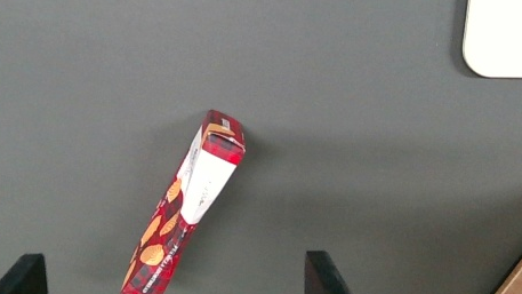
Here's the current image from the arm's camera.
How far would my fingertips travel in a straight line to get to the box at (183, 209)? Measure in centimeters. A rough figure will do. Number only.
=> 29
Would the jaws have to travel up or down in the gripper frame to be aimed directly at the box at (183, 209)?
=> down
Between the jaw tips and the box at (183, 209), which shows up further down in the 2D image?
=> the jaw tips
